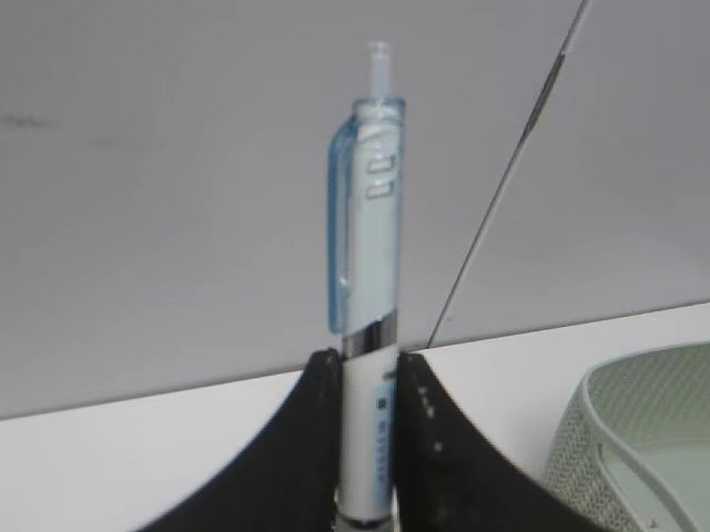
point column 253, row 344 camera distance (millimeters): 319
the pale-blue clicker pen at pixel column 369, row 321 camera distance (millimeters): 106
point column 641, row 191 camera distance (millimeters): 375
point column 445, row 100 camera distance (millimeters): 263
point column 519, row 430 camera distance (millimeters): 352
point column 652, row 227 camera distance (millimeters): 411
